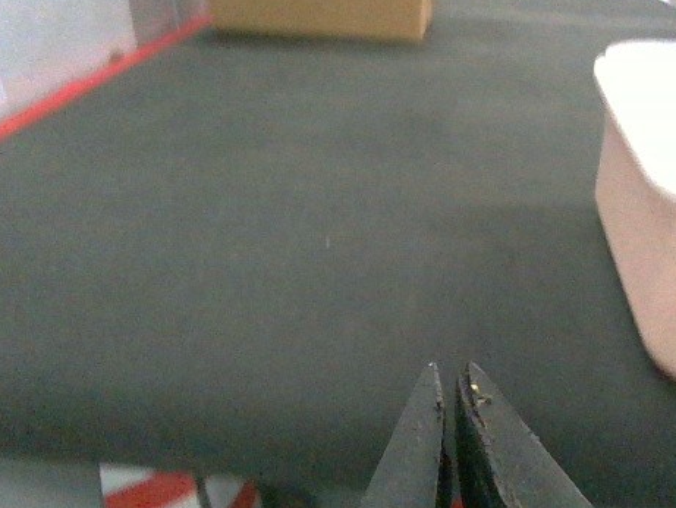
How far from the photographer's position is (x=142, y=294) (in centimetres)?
50.1

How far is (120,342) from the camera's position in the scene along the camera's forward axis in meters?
0.45

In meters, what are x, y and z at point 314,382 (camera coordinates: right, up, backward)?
(-0.015, -0.088, -0.410)

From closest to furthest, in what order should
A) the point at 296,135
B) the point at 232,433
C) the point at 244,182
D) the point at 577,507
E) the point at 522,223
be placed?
1. the point at 577,507
2. the point at 232,433
3. the point at 522,223
4. the point at 244,182
5. the point at 296,135

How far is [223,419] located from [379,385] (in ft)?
0.34

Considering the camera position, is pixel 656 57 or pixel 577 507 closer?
pixel 577 507

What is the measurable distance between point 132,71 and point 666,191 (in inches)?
37.57

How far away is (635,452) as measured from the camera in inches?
13.79

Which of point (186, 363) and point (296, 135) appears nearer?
point (186, 363)

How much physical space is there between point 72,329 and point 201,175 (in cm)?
26.9

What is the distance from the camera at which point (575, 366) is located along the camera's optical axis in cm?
40.4

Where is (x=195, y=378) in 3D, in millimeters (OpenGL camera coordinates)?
(-98, -86, -424)

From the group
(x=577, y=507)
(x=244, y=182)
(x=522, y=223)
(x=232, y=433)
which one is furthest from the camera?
(x=244, y=182)

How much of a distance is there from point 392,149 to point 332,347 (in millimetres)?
376

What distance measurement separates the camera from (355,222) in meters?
0.59

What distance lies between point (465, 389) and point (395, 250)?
0.46 metres

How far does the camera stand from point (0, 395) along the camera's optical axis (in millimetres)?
428

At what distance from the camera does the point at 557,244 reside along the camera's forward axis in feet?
1.76

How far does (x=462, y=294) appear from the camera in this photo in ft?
1.58

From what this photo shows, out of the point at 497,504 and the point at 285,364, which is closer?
the point at 497,504

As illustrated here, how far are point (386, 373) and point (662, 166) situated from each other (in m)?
0.22

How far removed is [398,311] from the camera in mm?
465

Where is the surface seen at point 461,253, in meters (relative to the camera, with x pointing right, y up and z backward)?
(0.113, 0.001, -0.532)
